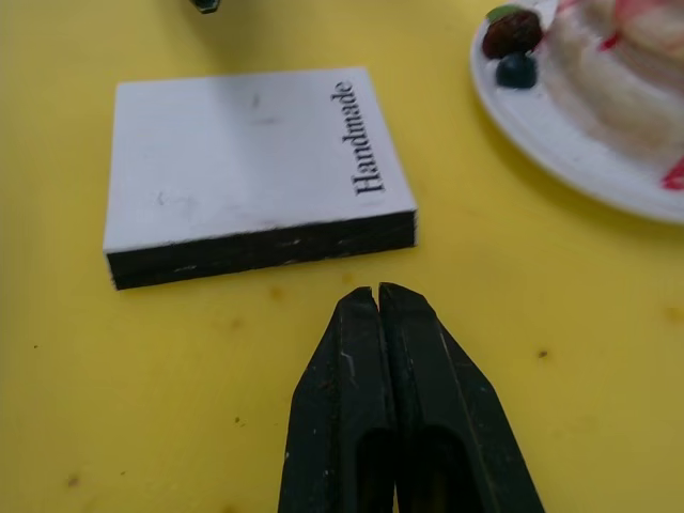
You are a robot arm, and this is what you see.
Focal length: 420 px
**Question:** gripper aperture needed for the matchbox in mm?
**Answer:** About 84 mm

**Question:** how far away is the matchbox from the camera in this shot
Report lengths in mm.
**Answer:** About 125 mm

